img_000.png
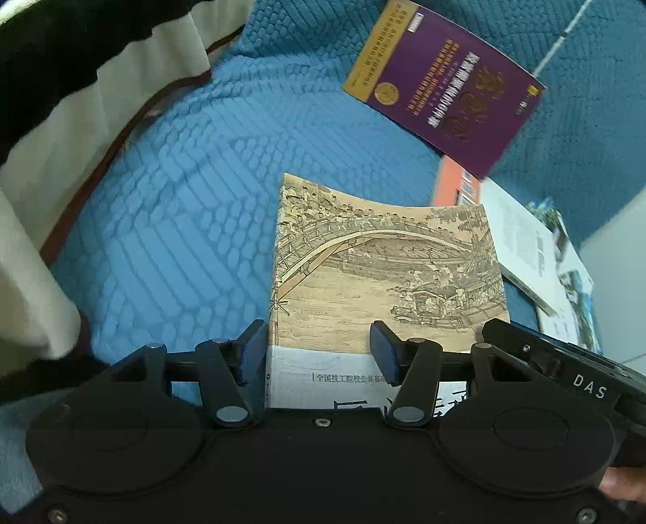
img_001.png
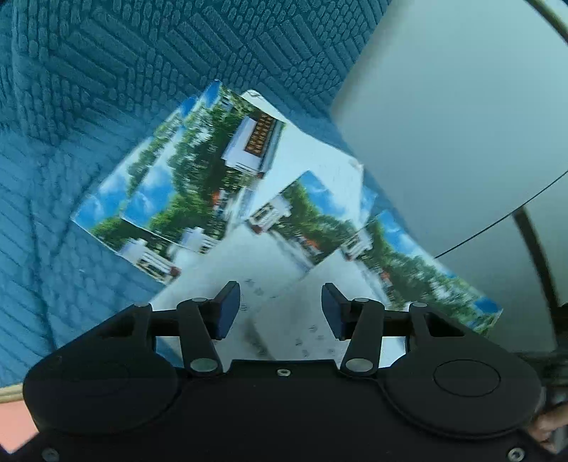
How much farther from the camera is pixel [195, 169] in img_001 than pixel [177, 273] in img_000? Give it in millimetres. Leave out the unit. 28
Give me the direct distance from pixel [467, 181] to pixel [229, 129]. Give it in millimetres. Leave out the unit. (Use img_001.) 306
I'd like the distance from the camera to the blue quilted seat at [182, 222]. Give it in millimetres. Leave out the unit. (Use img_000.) 194
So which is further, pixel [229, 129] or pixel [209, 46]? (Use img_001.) pixel [229, 129]
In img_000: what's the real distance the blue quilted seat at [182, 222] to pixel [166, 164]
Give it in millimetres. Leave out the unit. 56
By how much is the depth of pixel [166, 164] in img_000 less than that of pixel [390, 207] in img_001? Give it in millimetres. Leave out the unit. 89
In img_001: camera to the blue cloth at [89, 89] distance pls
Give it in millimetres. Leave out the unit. 151
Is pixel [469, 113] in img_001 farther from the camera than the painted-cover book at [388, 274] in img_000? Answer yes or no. Yes
